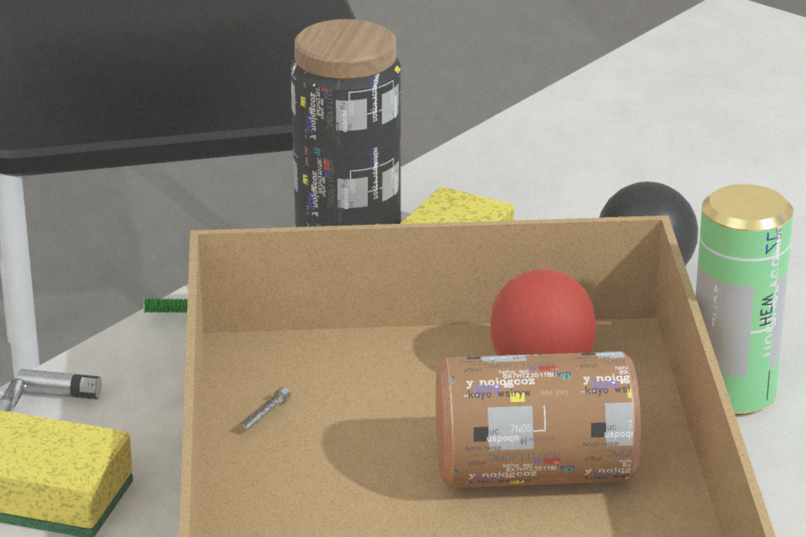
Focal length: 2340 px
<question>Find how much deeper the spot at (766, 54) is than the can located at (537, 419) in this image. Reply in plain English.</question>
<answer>That's about 56 cm.</answer>
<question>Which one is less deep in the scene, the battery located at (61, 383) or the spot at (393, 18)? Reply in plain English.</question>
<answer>That's the battery located at (61, 383).</answer>
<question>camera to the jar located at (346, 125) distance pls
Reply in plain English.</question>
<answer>Somewhere near 152 cm.</answer>
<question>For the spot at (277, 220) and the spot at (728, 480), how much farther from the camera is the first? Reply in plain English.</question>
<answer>Depth difference is 192 cm.</answer>
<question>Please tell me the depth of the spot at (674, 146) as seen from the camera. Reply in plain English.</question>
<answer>Its depth is about 172 cm.</answer>
